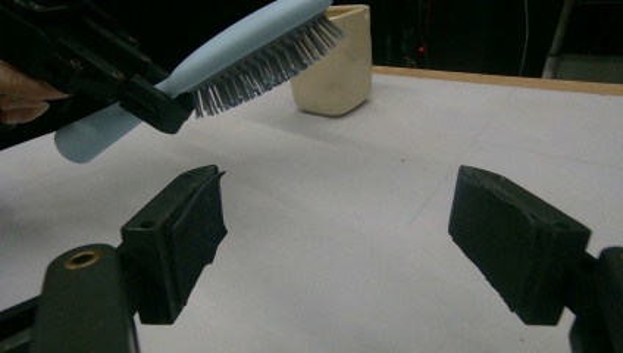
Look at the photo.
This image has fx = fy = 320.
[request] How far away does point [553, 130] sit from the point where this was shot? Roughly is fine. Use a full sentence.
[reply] The depth of point [553, 130] is 29 cm.
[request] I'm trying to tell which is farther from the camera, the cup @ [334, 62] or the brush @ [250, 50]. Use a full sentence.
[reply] Between the cup @ [334, 62] and the brush @ [250, 50], the greater distance from the camera belongs to the cup.
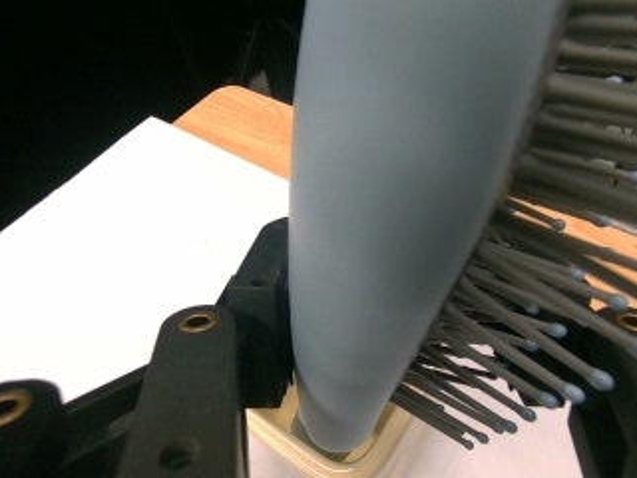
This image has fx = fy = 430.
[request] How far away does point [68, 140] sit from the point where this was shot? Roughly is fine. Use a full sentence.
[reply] The depth of point [68, 140] is 104 cm.
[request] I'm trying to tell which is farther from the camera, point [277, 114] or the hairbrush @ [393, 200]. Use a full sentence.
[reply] Between point [277, 114] and the hairbrush @ [393, 200], the greater distance from the camera belongs to point [277, 114].
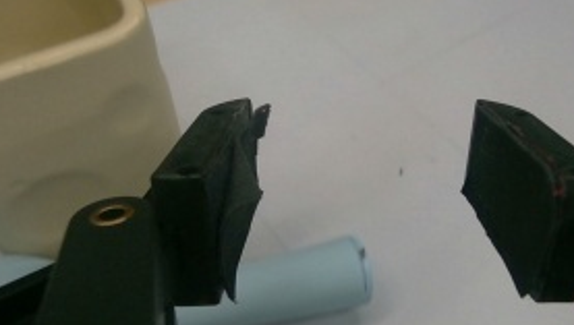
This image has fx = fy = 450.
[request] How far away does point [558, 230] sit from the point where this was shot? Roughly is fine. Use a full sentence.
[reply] The depth of point [558, 230] is 7 cm.
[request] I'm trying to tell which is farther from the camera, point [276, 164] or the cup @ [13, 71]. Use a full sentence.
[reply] Between point [276, 164] and the cup @ [13, 71], the greater distance from the camera belongs to point [276, 164].
